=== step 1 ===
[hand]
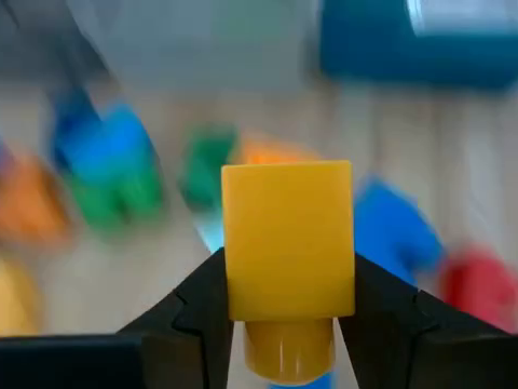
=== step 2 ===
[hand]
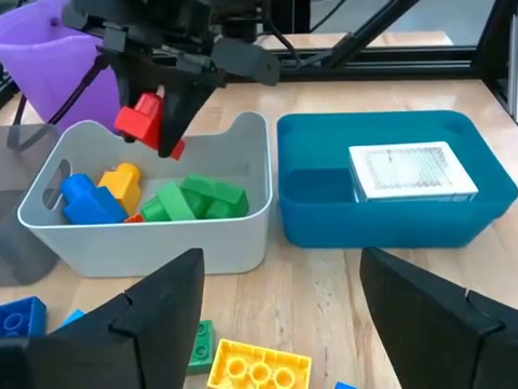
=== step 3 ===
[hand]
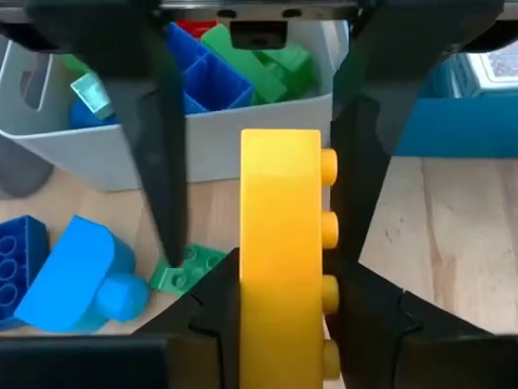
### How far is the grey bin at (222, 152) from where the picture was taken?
20.4 cm

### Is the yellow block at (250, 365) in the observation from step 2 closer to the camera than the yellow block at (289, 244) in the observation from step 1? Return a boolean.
False

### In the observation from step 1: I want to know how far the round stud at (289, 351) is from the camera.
8.4 cm

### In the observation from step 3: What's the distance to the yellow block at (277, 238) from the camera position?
8.5 cm

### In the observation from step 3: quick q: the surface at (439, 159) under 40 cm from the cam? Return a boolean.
True

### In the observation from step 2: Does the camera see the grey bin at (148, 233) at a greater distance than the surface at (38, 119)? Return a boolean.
False

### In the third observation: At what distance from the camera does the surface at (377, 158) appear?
10.2 cm

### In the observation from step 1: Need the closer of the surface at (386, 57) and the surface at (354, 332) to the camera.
The surface at (354, 332)

